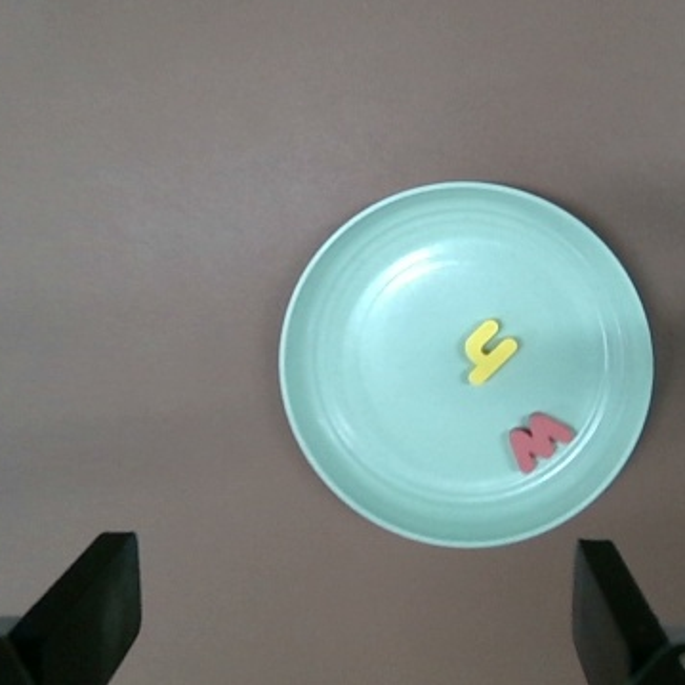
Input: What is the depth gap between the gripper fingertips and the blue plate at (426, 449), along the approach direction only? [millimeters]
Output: 255 mm.
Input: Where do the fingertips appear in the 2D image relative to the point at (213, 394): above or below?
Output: Below.
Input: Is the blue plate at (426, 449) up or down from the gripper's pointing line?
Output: Down.
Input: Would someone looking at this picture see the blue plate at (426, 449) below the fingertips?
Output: No.
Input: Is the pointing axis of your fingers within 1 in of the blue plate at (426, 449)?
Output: No.
